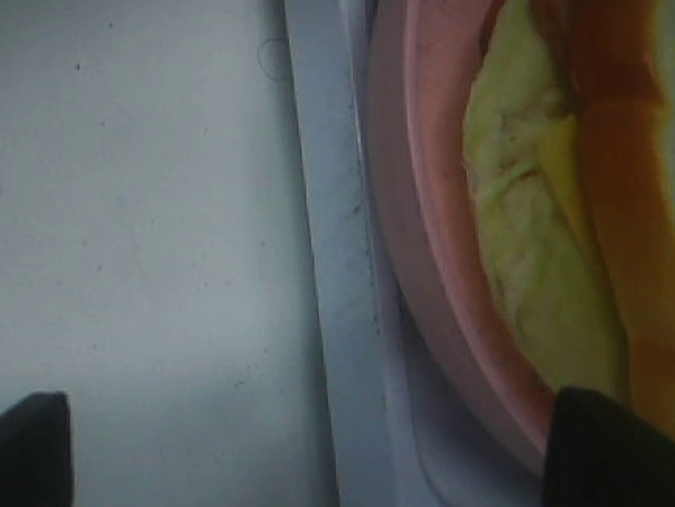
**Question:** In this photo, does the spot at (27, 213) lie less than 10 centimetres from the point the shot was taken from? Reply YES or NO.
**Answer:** NO

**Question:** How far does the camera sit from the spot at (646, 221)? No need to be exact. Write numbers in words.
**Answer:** eighteen centimetres

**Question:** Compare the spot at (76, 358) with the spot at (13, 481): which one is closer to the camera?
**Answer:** the spot at (13, 481)

